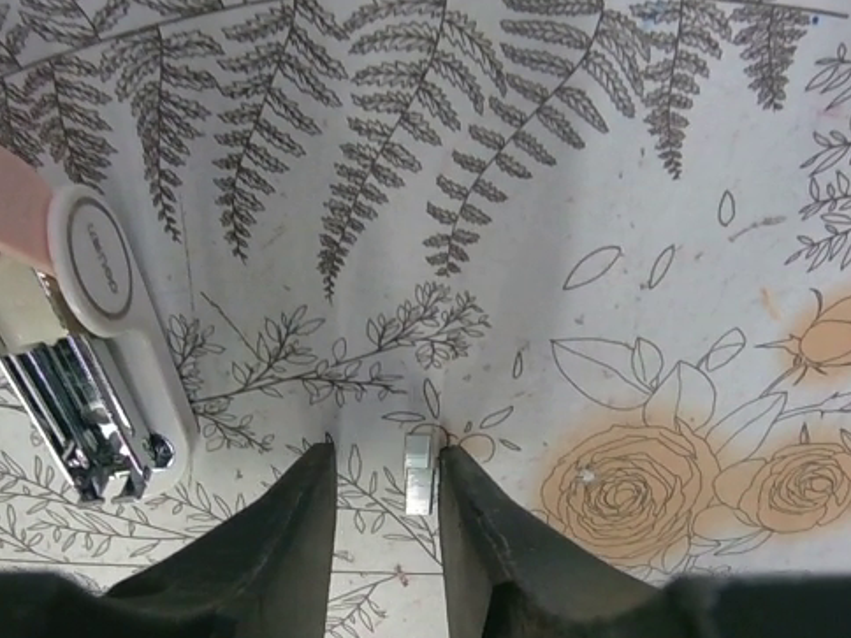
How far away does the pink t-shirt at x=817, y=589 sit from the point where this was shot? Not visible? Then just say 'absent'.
absent

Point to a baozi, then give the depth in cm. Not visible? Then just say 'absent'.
absent

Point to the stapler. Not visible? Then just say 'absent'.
x=34, y=283

